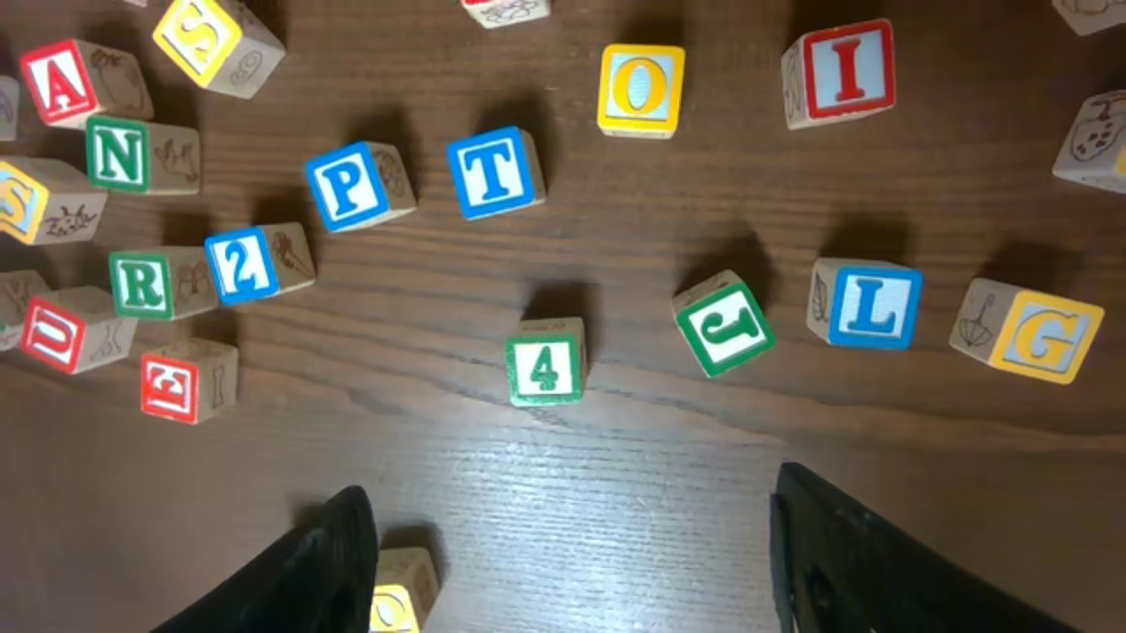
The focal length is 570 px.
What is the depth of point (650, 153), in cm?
24.1
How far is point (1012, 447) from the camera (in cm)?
24.5
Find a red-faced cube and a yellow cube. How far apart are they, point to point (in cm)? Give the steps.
Red-faced cube: at (838, 62), depth ≈ 19.7 cm
Yellow cube: at (643, 69), depth ≈ 20.6 cm
Difference in the image plane ≈ 6.7 cm
Depth difference = 20.6 - 19.7 = 0.9 cm
Distance = √(difference in the image plane² + depth difference²) = √(6.7² + 0.9²) = 6.8 cm
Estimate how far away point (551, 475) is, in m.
0.279
